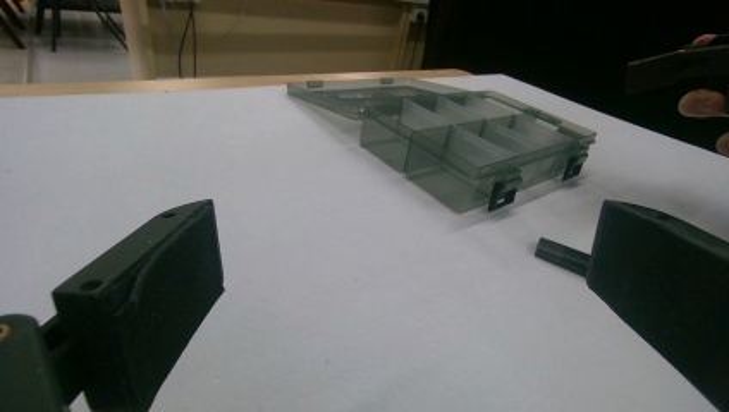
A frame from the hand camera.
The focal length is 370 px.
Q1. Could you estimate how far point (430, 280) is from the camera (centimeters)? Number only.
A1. 21

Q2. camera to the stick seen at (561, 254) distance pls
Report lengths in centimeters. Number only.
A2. 24

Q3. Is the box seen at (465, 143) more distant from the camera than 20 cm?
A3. Yes.

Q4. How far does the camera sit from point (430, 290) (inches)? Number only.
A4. 8

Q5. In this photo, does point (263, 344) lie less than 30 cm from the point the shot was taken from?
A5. Yes.

